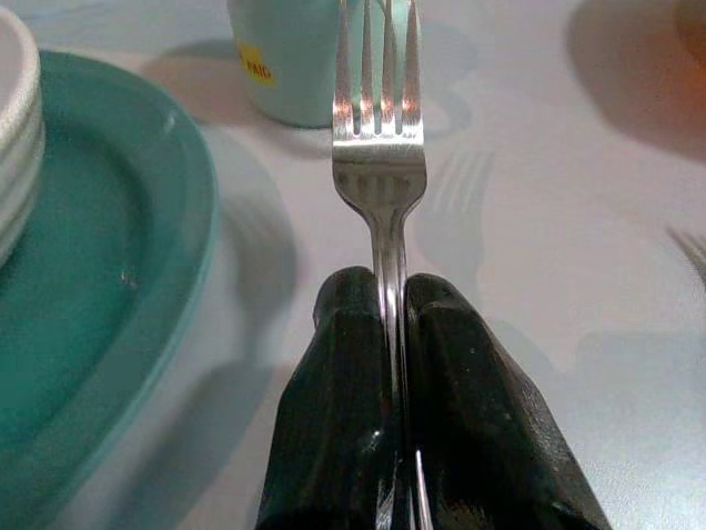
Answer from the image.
Prompt: Determine whether the surface at 211,502 is positioned farther from the camera than the surface at 475,29. Return a boolean.
Response: False

Prompt: I'd like to know which is nearer the camera: the surface at 415,516 or the surface at 657,293.
Response: Looks like the surface at 415,516.

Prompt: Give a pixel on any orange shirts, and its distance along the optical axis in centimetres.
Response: The camera can't see the orange shirts from here.

Prompt: Find a fork. Give the pixel, then the depth in centimetres.
Response: 377,167, 11.5 cm

